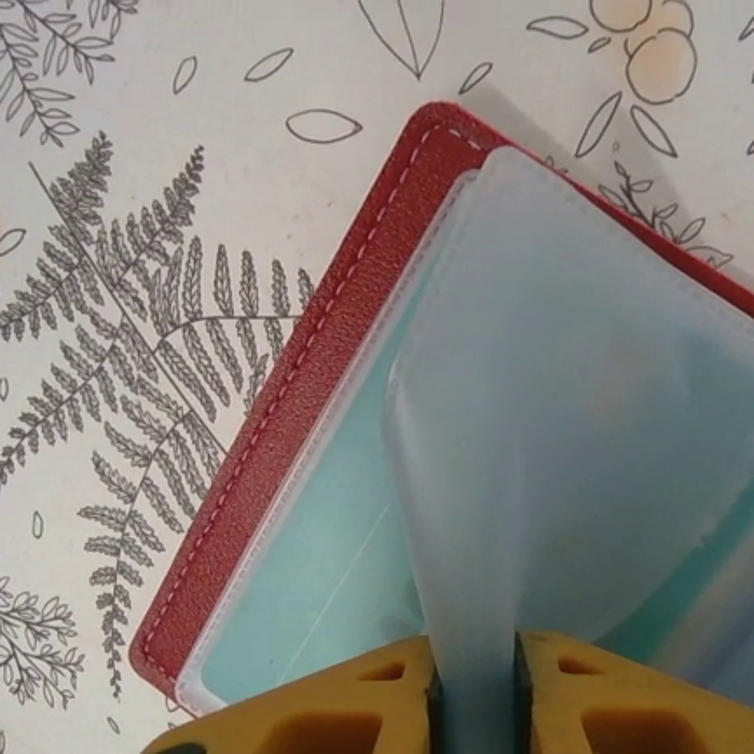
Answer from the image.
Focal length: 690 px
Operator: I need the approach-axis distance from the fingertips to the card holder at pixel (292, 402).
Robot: about 31mm
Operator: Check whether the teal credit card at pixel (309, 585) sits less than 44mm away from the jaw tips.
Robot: yes
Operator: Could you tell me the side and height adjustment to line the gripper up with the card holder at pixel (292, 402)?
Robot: left 30mm, then up 25mm
